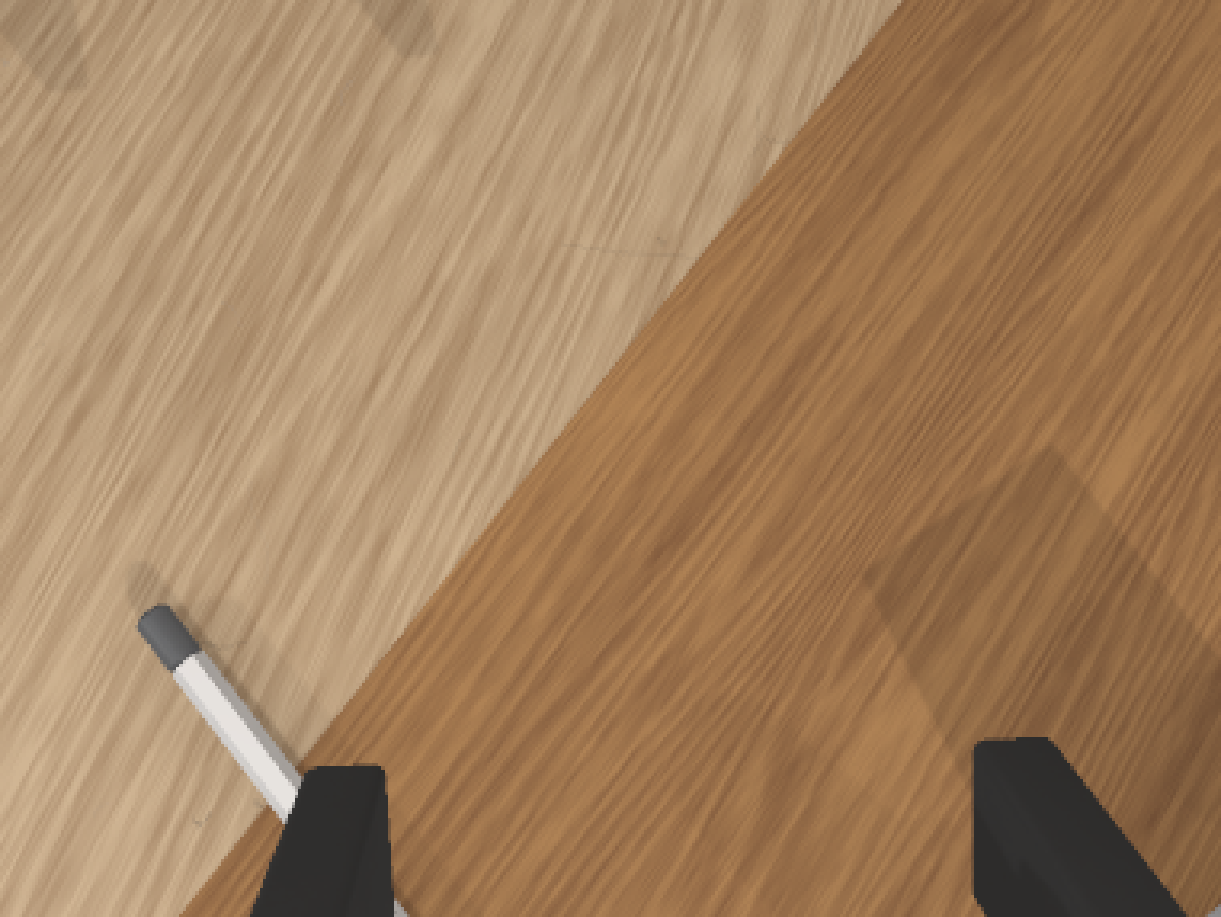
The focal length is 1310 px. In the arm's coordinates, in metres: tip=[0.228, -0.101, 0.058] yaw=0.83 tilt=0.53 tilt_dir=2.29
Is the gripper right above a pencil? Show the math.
Pencil: at (232, 719)
Where the gripper would land: (609, 828)
Error right in the image ≈ -0.072 m
Error up in the image ≈ 0.022 m
Image right, in the arm's axes = (cos(yaw), sin(yaw)) = (cos(0.83), sin(0.83)) = (0.675, 0.738)
Image up, in the arm's axes = (-sin(yaw), cos(yaw)) = (-0.738, 0.675)
Move = error right × image right + error up × image up = -0.072 × (0.675, 0.738) + 0.022 × (-0.738, 0.675) = (-0.065, -0.038) m
Target = tip + move = (0.228, -0.101) + (-0.065, -0.038) = (0.163, -0.139) m
Distance to move = √((-0.065)² + (-0.038)²) = 0.075 m
Lined up (within 0.02 m)? 0.075 ≥ 0.02, so no
